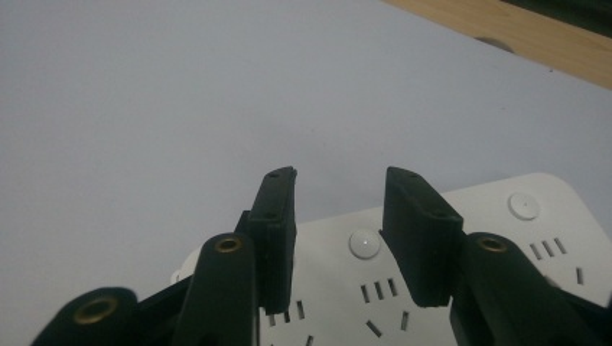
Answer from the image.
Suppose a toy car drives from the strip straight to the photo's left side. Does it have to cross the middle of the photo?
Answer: yes
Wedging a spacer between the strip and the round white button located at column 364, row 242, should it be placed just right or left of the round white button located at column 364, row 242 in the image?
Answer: right
